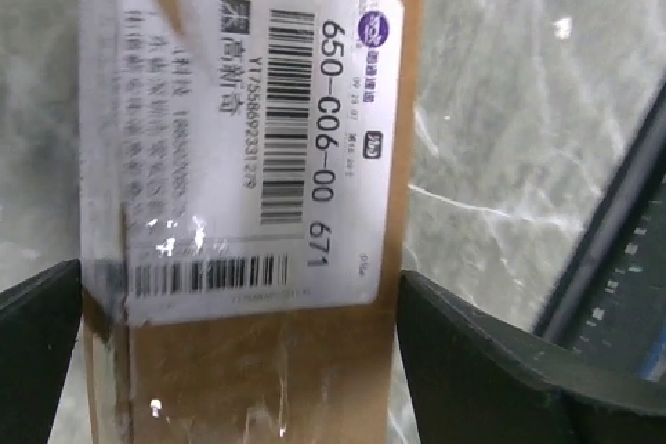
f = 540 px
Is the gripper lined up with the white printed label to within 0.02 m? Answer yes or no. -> no
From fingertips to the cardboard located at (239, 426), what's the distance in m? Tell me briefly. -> About 0.039 m from the cardboard.
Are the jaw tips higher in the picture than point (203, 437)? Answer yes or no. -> Yes.
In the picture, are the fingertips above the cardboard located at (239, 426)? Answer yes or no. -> Yes.
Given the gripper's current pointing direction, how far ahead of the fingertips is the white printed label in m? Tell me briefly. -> Close to 0.008 m.
